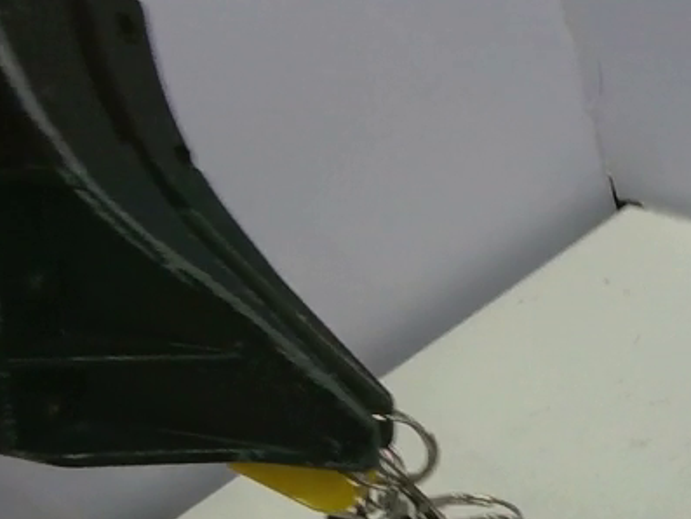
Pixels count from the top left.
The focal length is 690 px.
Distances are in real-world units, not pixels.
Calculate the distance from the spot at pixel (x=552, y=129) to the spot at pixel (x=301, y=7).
Looks like 33.4 centimeters.

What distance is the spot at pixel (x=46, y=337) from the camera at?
Its depth is about 14.2 centimeters.

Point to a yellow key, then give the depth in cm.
(x=293, y=488), 14.9 centimeters

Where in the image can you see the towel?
I can't tell, because I don't see any towel.

